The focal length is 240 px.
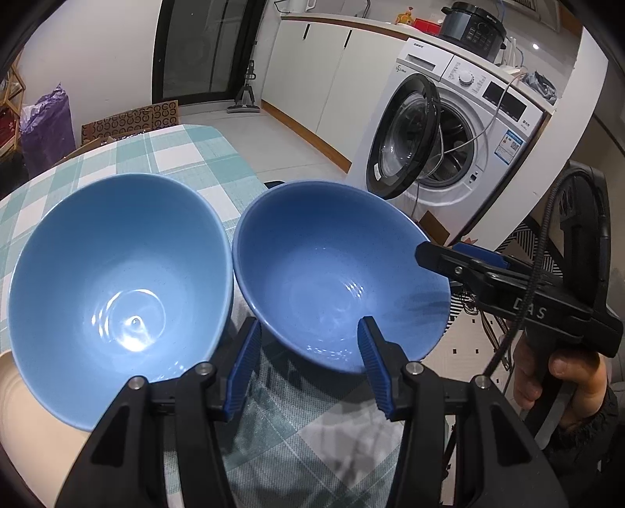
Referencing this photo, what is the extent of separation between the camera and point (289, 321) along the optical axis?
19.6 cm

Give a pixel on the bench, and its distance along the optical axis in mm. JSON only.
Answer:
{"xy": [175, 149], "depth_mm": 340}

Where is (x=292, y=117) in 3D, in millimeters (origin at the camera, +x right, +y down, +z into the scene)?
(-128, -996, 1470)

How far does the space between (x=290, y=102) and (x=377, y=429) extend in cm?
179.3

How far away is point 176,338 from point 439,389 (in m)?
0.170

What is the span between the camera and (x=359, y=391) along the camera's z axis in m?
0.186

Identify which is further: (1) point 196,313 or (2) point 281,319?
(2) point 281,319

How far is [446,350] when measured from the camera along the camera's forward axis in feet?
2.477

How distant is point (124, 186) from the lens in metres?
0.134

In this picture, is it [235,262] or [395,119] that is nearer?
[235,262]

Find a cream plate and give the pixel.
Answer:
(15, 391)

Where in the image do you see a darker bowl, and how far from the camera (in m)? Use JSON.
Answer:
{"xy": [332, 266], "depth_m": 0.235}

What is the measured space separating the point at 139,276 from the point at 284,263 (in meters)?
0.132

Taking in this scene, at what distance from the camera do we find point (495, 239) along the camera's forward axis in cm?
72.2

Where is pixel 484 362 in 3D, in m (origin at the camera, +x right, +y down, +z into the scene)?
(0.743, 0.441, 0.757)

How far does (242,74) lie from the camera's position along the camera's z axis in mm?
1376

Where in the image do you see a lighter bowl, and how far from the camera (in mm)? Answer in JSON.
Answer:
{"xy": [117, 266], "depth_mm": 158}

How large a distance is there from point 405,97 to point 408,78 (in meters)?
0.084

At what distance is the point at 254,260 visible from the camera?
0.173 meters

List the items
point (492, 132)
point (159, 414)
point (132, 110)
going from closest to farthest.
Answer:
point (159, 414) < point (492, 132) < point (132, 110)

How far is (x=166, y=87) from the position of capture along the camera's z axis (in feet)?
3.752
